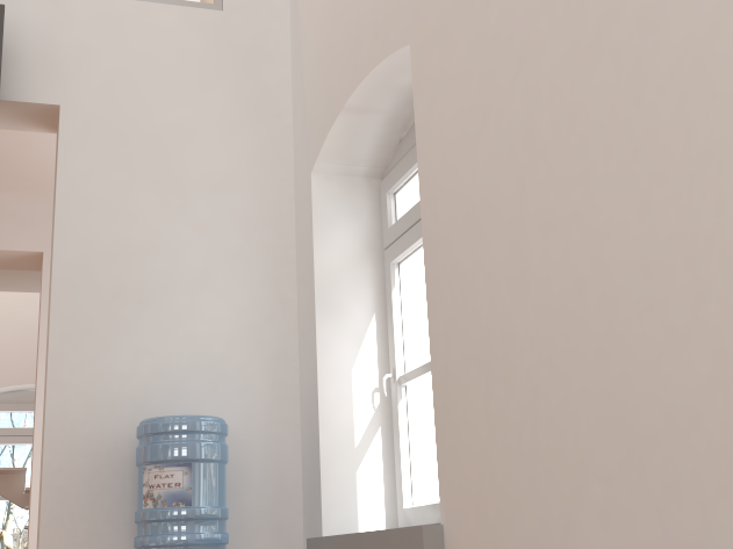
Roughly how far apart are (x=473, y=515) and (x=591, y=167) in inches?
43.5

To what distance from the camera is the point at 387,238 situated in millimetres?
4699

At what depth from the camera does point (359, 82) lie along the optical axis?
4.11m

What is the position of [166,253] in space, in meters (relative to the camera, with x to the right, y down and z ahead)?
(-0.92, -0.10, 4.77)

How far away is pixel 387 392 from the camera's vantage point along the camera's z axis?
15.1ft

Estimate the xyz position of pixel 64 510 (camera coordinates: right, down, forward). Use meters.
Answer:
(-1.26, 0.98, 4.34)

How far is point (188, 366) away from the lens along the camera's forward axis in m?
4.66

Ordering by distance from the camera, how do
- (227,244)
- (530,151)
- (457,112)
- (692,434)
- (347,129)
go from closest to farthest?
(692,434) < (530,151) < (457,112) < (347,129) < (227,244)

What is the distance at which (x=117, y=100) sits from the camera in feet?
16.0

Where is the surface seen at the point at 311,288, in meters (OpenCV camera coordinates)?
(-0.25, 0.06, 4.67)

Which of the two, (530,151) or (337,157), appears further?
(337,157)

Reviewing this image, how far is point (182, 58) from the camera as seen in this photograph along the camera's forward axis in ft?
16.6

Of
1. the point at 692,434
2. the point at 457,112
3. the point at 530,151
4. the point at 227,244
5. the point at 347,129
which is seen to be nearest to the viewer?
the point at 692,434

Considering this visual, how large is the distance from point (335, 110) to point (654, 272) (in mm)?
2509

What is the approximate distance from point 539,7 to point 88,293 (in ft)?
8.84

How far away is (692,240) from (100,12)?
3.74 metres

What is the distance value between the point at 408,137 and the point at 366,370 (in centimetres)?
105

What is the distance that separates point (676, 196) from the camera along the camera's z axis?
6.78ft

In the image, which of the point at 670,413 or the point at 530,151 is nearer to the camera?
the point at 670,413

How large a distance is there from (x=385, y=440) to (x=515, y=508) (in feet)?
6.16

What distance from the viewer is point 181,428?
4.14m

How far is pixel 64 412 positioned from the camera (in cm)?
444
